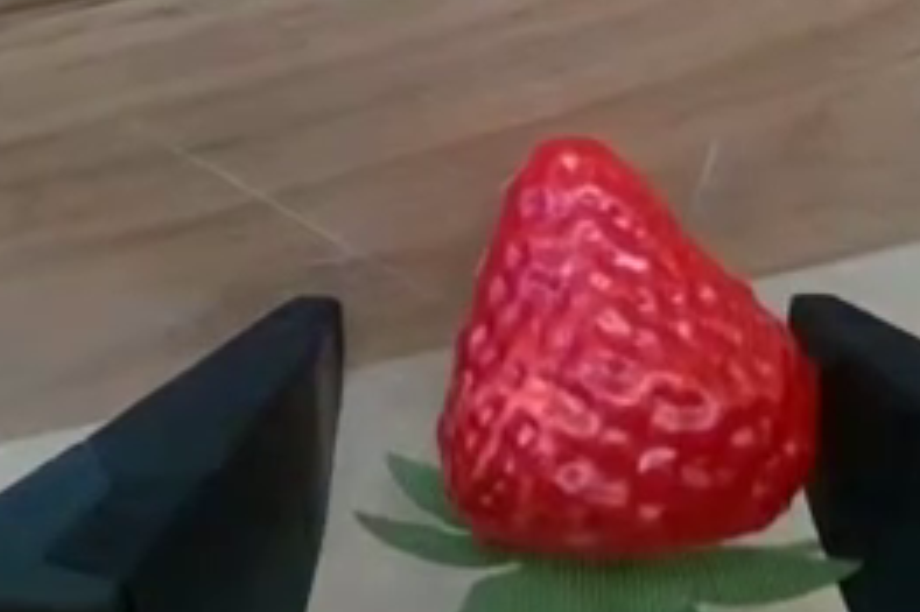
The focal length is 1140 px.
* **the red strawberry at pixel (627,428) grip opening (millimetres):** 29
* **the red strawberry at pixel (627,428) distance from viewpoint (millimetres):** 86
